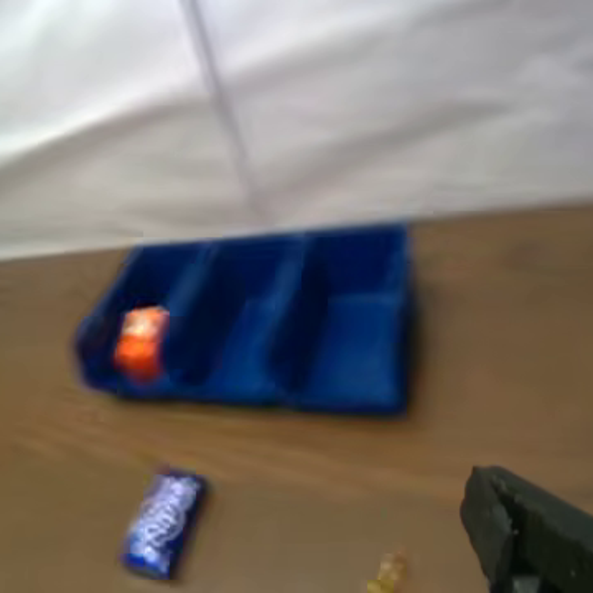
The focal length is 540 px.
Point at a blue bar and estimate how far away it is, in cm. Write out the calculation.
Position in the image: (165, 519)
Edge pixels: (137, 513), (190, 533)
Apparent span = √((190 − 137)² + (533 − 513)²) = 57 px
Actual span ≈ 4.2 cm
Distance from the camera = focal length × actual span / apparent span = 540 × 4.2 / 57 = 39.8 cm
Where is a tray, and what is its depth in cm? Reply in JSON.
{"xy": [322, 387], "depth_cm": 46.2}
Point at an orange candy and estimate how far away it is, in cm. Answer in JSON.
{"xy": [140, 343], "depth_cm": 52.5}
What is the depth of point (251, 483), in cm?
42.1
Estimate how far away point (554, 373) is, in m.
0.405
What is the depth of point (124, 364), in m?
0.530
